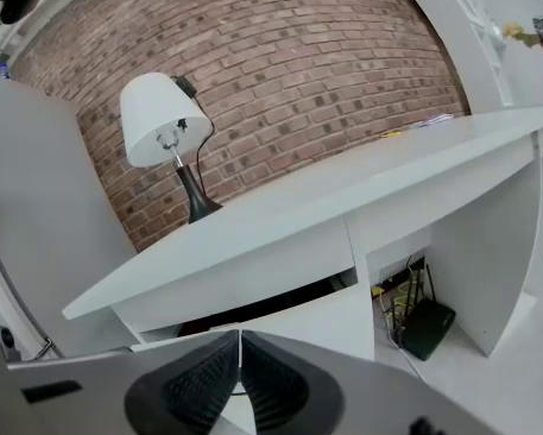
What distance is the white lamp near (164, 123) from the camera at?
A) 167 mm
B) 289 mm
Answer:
B)
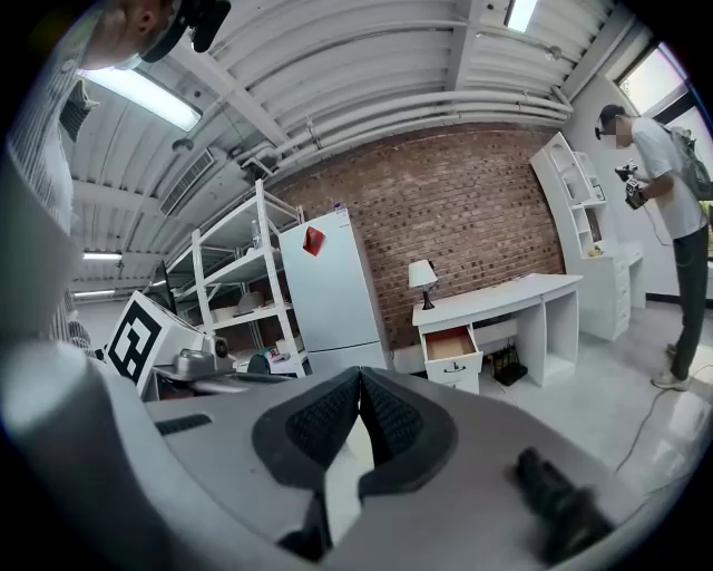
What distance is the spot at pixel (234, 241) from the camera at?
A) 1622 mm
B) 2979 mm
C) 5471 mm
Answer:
A)
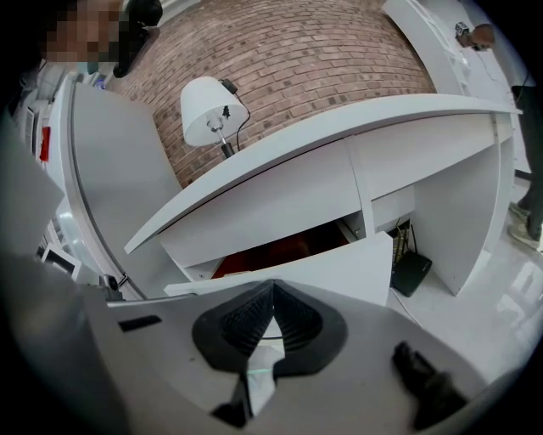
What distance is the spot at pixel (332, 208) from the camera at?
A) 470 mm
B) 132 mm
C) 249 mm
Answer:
B)
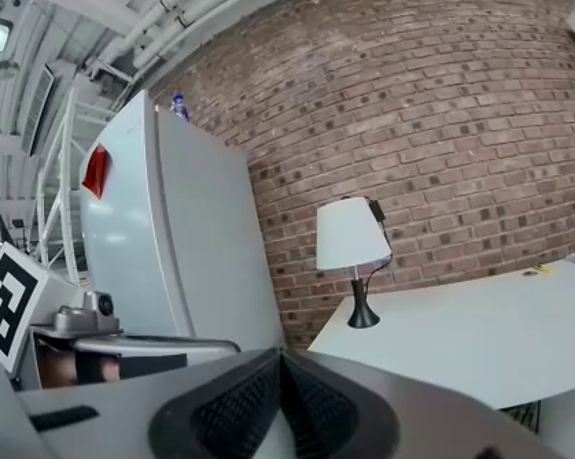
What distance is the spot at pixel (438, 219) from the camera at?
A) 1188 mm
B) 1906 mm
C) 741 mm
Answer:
C)
